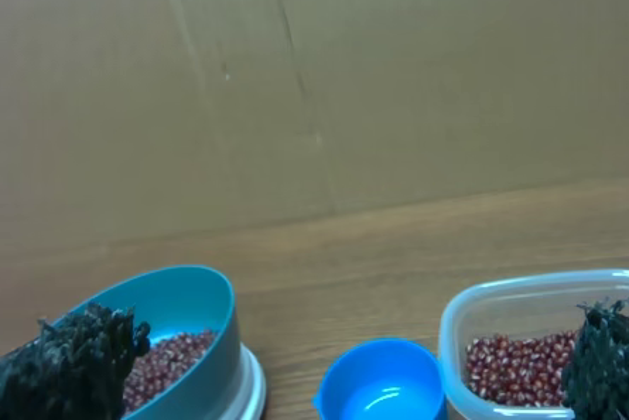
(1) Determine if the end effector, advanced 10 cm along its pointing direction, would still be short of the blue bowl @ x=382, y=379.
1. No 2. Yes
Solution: 2
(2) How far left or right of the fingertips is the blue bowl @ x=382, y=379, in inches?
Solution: Right 0.7 in
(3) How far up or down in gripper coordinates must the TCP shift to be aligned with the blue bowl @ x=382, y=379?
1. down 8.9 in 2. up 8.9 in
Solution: 1
